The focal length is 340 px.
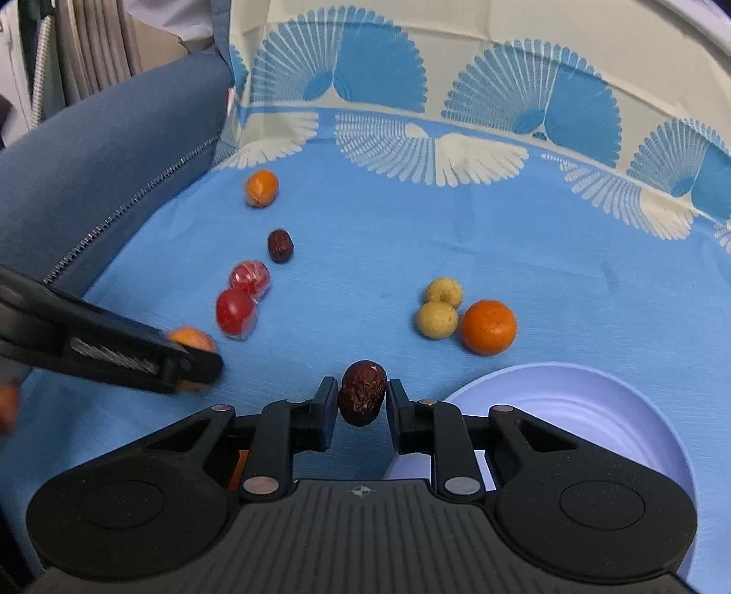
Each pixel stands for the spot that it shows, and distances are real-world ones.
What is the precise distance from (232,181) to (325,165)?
12.2 centimetres

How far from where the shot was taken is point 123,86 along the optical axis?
298mm

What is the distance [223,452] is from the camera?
75 millimetres

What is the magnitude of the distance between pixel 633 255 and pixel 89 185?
22.70 inches

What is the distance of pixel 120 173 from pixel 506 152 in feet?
1.58

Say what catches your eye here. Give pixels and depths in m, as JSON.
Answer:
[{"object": "pale lilac plate", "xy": [593, 411], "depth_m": 0.172}, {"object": "wrinkled dark red date", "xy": [362, 390], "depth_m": 0.131}]

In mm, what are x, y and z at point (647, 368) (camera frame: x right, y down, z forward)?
(225, 49, 198)

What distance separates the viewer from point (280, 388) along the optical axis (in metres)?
0.21

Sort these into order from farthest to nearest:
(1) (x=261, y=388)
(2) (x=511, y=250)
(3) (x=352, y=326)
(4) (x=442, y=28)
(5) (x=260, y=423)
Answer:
1. (4) (x=442, y=28)
2. (2) (x=511, y=250)
3. (3) (x=352, y=326)
4. (1) (x=261, y=388)
5. (5) (x=260, y=423)

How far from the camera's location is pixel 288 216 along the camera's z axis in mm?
334

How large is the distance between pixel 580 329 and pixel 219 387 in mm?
266

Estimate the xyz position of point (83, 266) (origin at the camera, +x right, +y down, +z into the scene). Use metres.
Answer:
(-0.283, -0.040, 0.258)

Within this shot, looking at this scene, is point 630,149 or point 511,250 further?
point 630,149

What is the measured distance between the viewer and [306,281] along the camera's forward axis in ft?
0.89

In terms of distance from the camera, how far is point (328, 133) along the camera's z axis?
458 millimetres

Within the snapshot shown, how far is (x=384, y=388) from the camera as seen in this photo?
0.445 ft

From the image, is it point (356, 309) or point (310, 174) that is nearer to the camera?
point (356, 309)

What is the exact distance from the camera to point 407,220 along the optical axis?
1.057 ft
